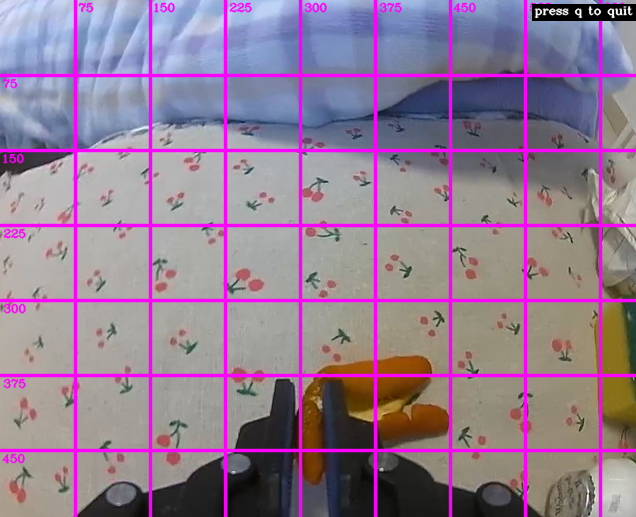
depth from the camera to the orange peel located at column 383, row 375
13.3 centimeters.
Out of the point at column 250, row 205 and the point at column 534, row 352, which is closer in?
The point at column 534, row 352.
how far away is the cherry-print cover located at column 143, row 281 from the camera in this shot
16.5 centimeters.
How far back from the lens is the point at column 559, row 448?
12.6 centimeters.
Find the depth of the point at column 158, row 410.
13.2 centimeters.
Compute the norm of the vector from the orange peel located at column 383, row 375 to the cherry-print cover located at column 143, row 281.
11.9 centimeters.
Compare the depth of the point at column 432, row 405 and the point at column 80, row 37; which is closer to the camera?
The point at column 432, row 405.
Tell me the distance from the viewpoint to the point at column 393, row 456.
7.6 centimeters.
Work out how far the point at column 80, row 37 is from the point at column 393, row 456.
39.2 centimeters.
